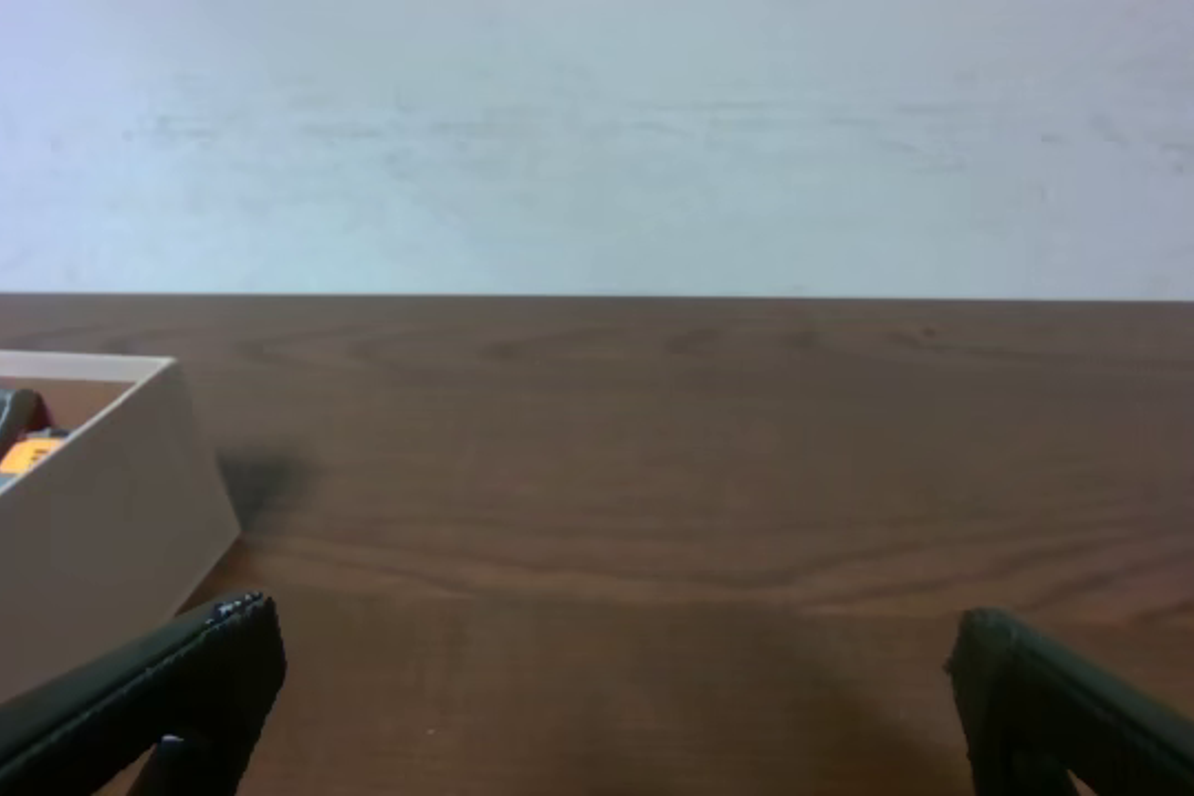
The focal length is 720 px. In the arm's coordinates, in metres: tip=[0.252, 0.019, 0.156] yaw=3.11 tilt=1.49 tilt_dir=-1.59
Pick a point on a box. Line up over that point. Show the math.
Box: at (74, 560)
Where the gripper would land: below the image
Offset right in the image ≈ -0.205 m
Offset up in the image ≈ 0.131 m
Image right, in the arm's axes = (cos(yaw), sin(yaw)) = (cos(3.11), sin(3.11)) = (-1.000, 0.032)
Image up, in the arm's axes = (-sin(yaw), cos(yaw)) = (-0.032, -1.000)
Move = offset right × image right + offset up × image up = -0.205 × (-1.000, 0.032) + 0.131 × (-0.032, -1.000) = (0.201, -0.138) m
Goal = tip + move = (0.252, 0.019) + (0.201, -0.138) = (0.453, -0.119) m
Length of the move = √(0.201² + (-0.138)²) = 0.244 m
Lined up before moving (within 0.02 m)? 0.244 ≥ 0.02, so no
